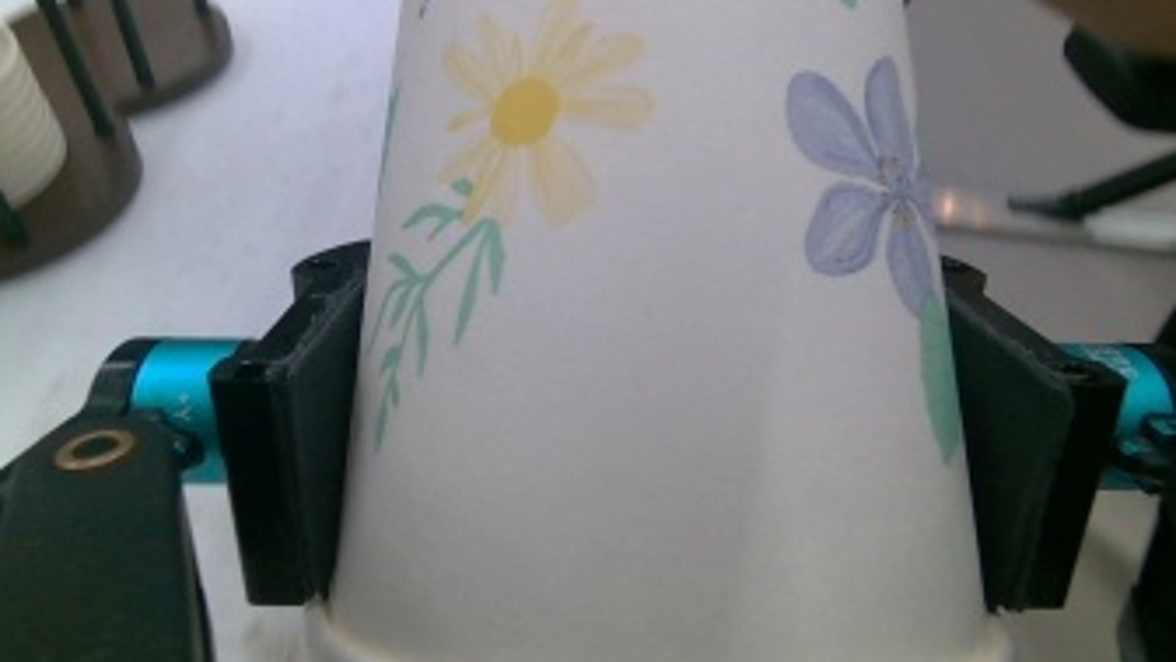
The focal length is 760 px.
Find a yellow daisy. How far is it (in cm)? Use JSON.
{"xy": [526, 113], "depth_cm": 6.7}
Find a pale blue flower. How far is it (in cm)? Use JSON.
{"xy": [866, 183], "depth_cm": 6.8}
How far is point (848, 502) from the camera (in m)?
0.06
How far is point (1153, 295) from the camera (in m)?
1.19
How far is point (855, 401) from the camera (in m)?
0.06
